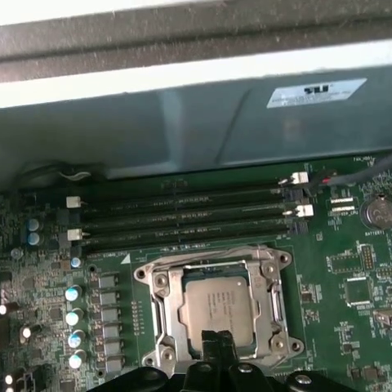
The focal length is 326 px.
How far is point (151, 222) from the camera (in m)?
0.215
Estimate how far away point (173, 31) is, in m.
0.071
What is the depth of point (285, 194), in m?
0.210
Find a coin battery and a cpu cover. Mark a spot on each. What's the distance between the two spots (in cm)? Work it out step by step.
Coin battery: at (378, 215), depth ≈ 20.9 cm
Cpu cover: at (163, 304), depth ≈ 20.7 cm
Gap in the image plane ≈ 15.0 cm
Depth gap = 20.9 - 20.7 = 0.2 cm
Distance = √(gap in the image plane² + depth gap²) = √(15.0² + 0.2²) = 15.0 cm
